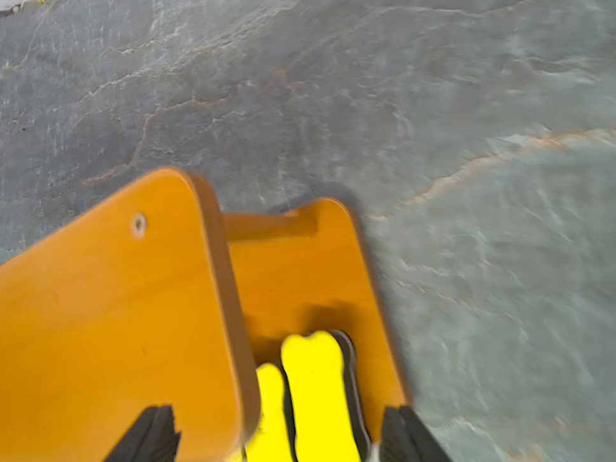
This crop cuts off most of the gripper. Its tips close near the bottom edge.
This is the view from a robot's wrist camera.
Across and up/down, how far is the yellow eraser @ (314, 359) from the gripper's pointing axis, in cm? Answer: It's 2.3 cm right and 10.2 cm down in the gripper's frame.
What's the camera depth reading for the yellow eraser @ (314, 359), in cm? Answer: Depth: 24.6 cm.
